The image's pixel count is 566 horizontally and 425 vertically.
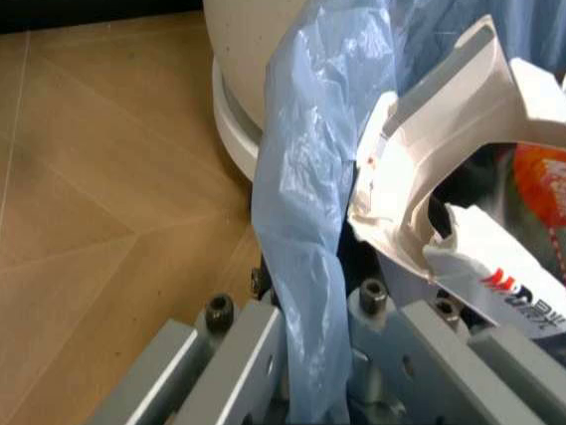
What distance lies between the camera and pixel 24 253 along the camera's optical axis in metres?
0.481

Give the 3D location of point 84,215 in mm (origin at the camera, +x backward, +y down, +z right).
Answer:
(-517, 4, -321)

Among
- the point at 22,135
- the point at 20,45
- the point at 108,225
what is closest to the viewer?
the point at 108,225

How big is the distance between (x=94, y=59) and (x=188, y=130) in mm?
257

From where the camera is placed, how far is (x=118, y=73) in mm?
661

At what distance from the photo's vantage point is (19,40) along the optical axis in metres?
0.676

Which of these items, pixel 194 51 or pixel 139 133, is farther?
pixel 194 51

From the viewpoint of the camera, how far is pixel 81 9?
2.281 ft

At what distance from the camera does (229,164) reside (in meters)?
0.585

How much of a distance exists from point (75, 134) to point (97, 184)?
0.104 metres

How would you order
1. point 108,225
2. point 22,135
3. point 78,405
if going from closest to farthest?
point 78,405
point 108,225
point 22,135

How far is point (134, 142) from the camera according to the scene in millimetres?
588

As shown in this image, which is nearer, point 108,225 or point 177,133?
point 108,225

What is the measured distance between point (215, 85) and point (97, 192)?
23.9 cm

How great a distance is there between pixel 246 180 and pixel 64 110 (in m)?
0.366

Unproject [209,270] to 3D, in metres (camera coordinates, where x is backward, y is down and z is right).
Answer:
(-0.498, 0.067, -0.114)

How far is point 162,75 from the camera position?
669 mm

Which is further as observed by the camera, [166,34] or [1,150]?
[166,34]

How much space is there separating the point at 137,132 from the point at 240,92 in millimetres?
281

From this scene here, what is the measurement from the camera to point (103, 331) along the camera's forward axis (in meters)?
0.444

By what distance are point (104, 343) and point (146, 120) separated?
0.318 metres

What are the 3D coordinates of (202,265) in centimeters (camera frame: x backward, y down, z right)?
(-50.0, 6.1, -12.5)

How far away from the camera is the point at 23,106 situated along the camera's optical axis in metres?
0.601
